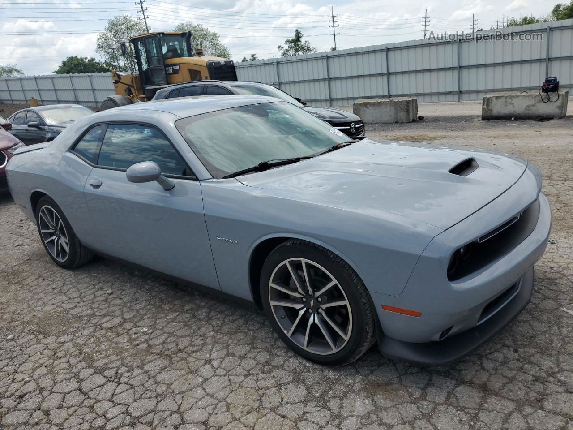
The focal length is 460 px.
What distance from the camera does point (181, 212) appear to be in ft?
10.2

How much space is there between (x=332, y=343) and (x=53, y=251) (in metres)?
3.41

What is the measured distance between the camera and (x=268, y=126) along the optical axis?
11.8 feet

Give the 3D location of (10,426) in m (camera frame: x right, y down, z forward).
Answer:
(-1.53, 1.17, 2.56)

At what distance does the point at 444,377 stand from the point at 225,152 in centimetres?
198

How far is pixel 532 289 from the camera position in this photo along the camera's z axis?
2.82 meters

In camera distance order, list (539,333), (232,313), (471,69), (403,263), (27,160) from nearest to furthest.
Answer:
1. (403,263)
2. (539,333)
3. (232,313)
4. (27,160)
5. (471,69)

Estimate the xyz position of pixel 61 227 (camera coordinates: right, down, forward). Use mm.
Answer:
(-2197, 125, 4527)

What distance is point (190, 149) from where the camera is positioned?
3203 millimetres

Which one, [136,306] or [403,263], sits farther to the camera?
[136,306]

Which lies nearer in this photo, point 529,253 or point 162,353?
point 529,253

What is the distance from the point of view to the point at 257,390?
8.57 feet

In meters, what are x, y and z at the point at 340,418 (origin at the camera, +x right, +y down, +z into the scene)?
(0.27, 1.02, 2.32)

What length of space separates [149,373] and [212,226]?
3.24 feet

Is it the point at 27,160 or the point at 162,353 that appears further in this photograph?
the point at 27,160

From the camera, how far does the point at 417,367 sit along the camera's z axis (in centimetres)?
267

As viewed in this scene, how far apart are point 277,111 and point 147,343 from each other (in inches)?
82.2

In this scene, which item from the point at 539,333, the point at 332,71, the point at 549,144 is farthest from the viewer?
the point at 332,71

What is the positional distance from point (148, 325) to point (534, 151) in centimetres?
718

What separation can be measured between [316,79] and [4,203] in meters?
17.3

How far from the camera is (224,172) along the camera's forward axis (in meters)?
3.08

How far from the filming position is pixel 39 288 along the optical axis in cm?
436

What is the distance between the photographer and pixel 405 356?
92.4 inches
